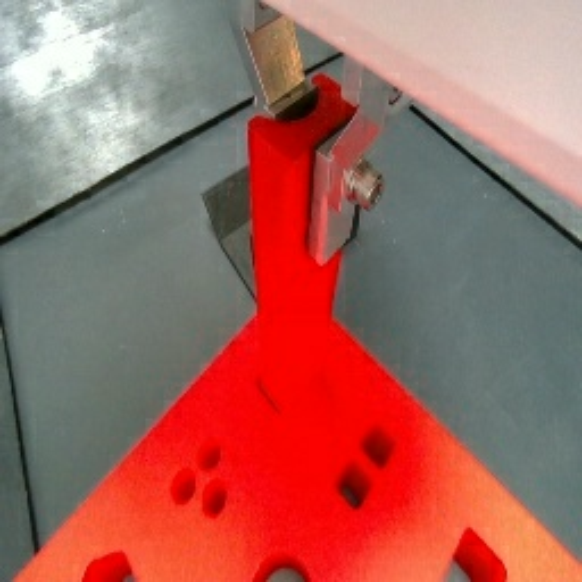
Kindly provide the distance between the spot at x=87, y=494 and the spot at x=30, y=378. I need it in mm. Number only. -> 105
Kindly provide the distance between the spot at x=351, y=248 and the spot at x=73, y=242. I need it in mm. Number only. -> 298
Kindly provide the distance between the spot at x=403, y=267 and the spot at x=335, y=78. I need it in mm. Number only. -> 266
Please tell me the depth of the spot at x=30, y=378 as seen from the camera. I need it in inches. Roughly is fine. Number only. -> 12
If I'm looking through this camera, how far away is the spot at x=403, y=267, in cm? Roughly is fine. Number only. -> 35
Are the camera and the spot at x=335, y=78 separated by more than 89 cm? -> No
